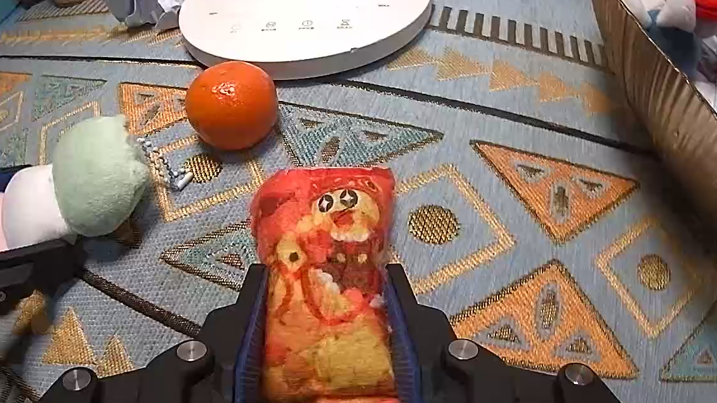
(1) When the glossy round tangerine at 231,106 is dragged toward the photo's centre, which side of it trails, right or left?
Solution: Left
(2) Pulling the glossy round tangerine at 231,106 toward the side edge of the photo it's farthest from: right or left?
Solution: Right
